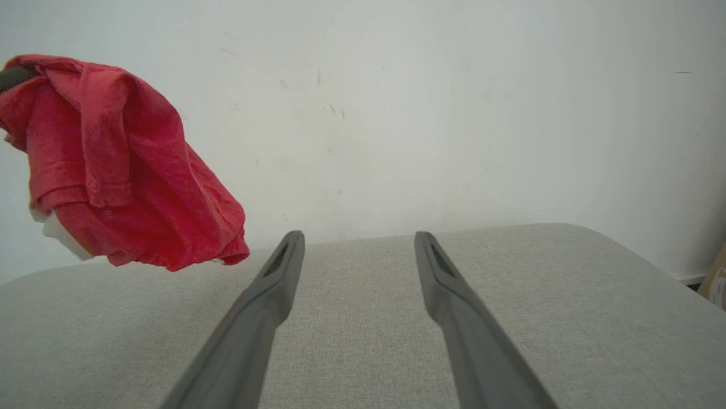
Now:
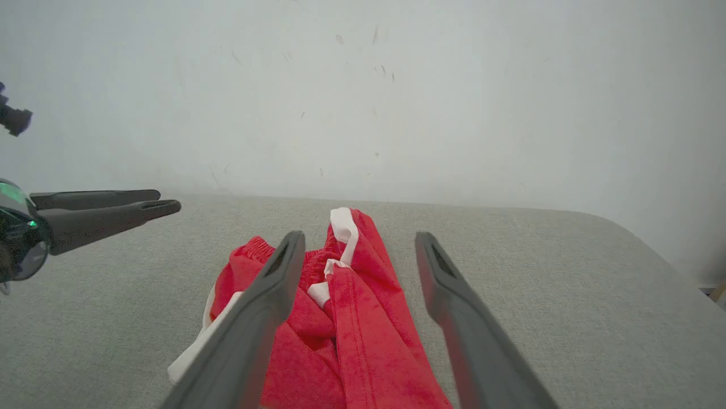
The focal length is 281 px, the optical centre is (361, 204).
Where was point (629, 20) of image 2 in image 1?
[560, 33]
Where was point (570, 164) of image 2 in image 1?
[533, 176]
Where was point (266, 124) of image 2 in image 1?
[221, 176]
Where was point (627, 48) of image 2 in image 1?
[564, 59]
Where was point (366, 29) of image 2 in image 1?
[309, 72]
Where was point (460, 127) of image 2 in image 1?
[419, 154]
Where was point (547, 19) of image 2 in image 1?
[482, 42]
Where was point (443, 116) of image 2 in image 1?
[399, 146]
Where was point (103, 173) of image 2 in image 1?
[54, 248]
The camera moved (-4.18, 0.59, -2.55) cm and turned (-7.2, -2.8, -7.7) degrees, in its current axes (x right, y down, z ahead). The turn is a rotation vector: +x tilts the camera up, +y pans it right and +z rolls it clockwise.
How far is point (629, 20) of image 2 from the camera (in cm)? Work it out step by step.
Match in image 1: (560, 33)
Lens distortion: too large to triangulate
Estimated depth ≈ 43.7 cm
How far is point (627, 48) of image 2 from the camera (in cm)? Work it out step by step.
Match in image 1: (564, 59)
Lens distortion: too large to triangulate
Estimated depth ≈ 45.8 cm
